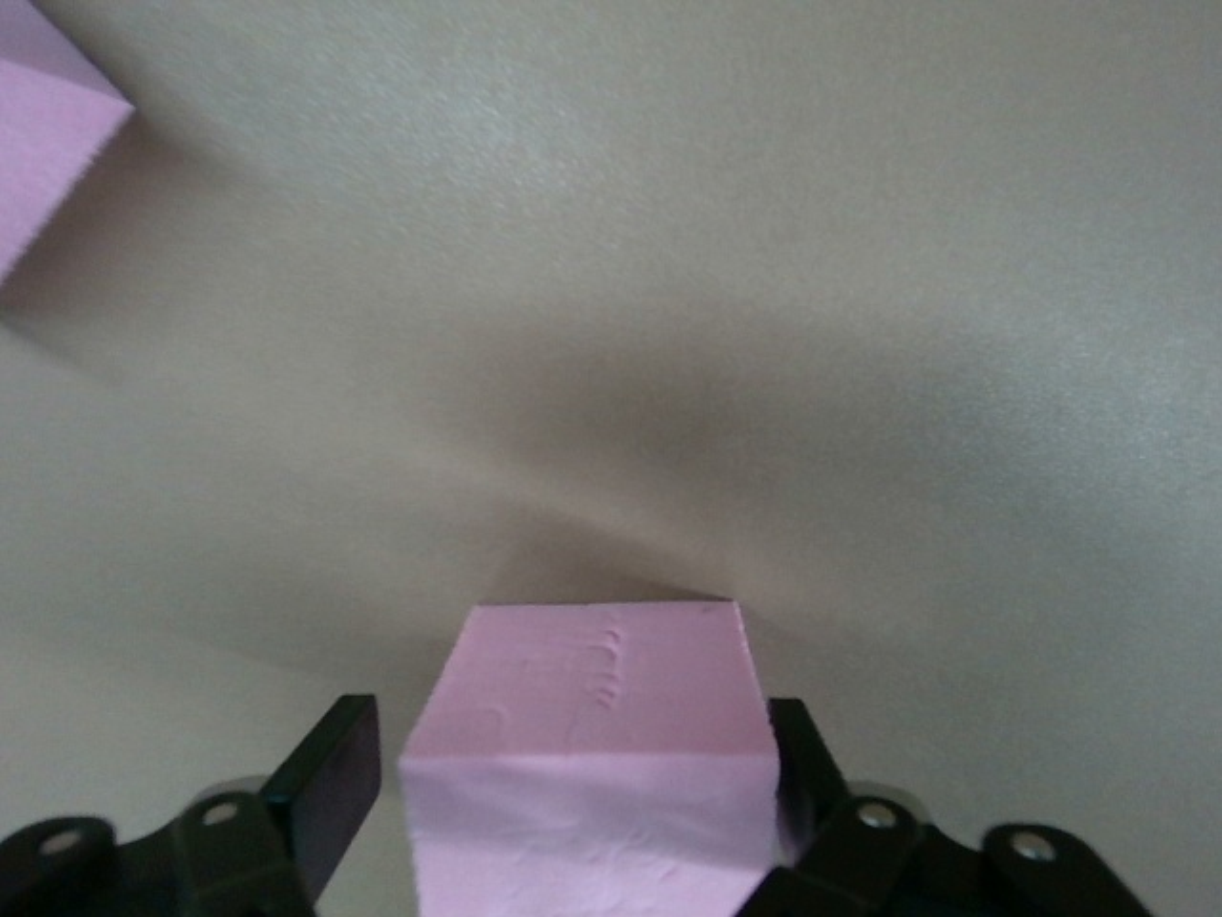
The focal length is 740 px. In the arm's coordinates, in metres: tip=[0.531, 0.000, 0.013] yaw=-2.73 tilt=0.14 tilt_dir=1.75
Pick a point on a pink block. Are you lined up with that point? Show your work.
Pink block: at (592, 746)
Spot straight below the gripper: (570, 746)
Offset right in the image ≈ 0.007 m
Offset up in the image ≈ 0.023 m
Image right, in the arm's axes = (cos(yaw), sin(yaw)) = (cos(-2.73), sin(-2.73)) = (-0.916, -0.400)
Image up, in the arm's axes = (-sin(yaw), cos(yaw)) = (0.400, -0.916)
Move = offset right × image right + offset up × image up = 0.007 × (-0.916, -0.400) + 0.023 × (0.400, -0.916) = (0.003, -0.024) m
New position = tip + move = (0.531, 0.000) + (0.003, -0.024) = (0.534, -0.024) m
Length of the move = √(0.003² + (-0.024)²) = 0.024 m
Lined up (within 0.02 m)? 0.024 ≥ 0.02, so no
